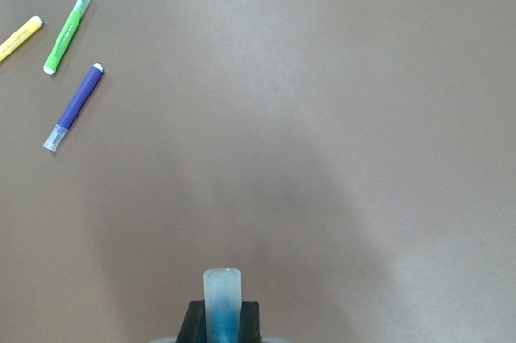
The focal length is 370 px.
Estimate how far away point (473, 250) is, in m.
0.320
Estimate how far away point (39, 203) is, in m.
0.479
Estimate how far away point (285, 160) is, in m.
0.392
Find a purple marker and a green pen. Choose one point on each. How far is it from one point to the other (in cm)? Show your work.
Purple marker: pixel (96, 73), depth ≈ 49.2 cm
Green pen: pixel (53, 61), depth ≈ 52.2 cm
Gap in the image plane ≈ 7.9 cm
Depth gap = 52.2 − 49.2 = 3.0 cm
Distance = √(gap in the image plane² + depth gap²) = √(7.9² + 3.0²) = 8.5 cm
